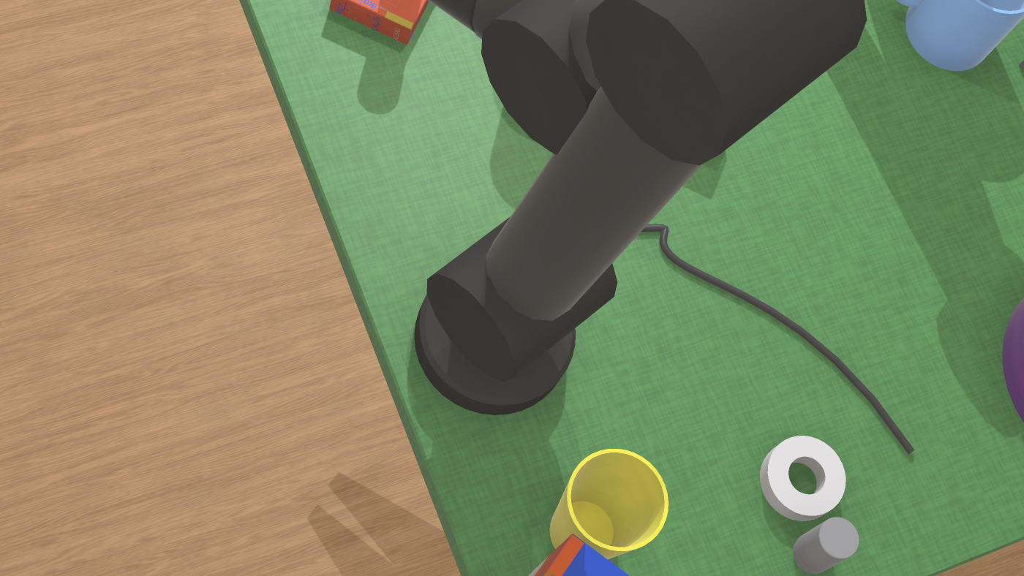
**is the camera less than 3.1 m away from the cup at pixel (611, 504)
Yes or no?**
Yes

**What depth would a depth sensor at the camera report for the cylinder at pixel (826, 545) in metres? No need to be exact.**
1.3 m

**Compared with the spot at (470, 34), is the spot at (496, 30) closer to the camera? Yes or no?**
Yes

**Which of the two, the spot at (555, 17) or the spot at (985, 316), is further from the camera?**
The spot at (985, 316)

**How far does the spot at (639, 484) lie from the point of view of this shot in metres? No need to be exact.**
1.3 m

